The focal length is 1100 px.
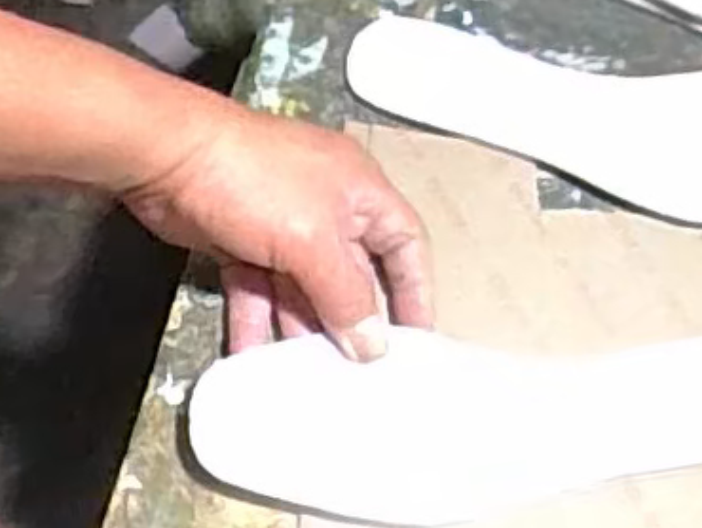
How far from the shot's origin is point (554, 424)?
0.457 m

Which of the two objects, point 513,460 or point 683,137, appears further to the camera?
point 683,137

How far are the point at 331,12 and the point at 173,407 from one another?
7.97 inches

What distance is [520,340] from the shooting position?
472 mm

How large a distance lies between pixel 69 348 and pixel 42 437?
0.331 ft

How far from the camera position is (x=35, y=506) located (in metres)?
1.167

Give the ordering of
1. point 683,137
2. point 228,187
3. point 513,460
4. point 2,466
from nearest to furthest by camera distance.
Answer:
point 228,187
point 513,460
point 683,137
point 2,466

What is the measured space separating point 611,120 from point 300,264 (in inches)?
6.92

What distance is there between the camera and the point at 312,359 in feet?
1.486

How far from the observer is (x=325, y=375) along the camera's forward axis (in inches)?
17.77

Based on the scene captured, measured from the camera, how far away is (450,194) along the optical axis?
499mm

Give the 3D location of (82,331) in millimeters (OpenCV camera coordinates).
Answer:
(-298, 75, 1227)

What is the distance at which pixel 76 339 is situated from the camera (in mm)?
1228

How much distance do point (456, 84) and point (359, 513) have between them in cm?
20.4

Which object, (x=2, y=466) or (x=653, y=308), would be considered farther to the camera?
(x=2, y=466)

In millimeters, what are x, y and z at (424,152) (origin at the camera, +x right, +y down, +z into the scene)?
(34, -51, 503)

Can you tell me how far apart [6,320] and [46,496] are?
0.685ft

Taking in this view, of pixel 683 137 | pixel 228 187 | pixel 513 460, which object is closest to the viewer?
pixel 228 187

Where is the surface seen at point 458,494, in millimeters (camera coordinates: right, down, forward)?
(44, 94, 443)

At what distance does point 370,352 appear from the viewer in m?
0.445

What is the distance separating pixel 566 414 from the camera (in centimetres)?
45.8

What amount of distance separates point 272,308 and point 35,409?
81.6 centimetres

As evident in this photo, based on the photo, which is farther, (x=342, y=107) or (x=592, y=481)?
(x=342, y=107)
